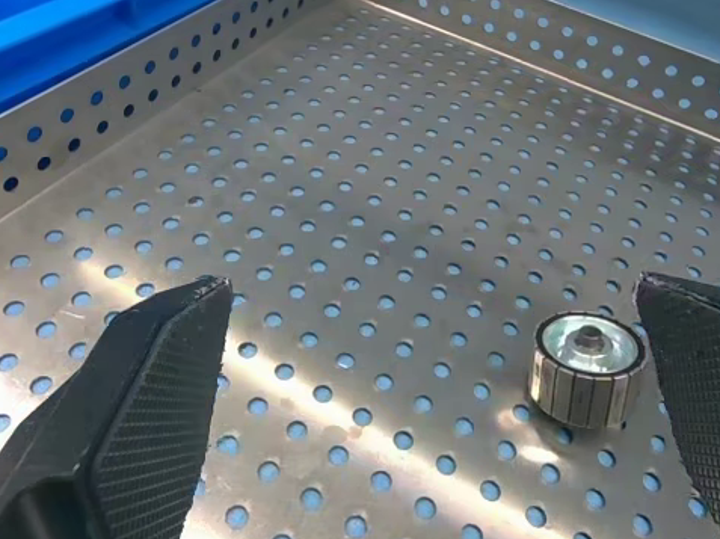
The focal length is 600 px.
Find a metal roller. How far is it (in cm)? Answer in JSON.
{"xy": [590, 358], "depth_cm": 20.5}
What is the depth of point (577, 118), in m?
0.368
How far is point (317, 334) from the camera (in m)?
0.233
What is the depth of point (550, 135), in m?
0.351
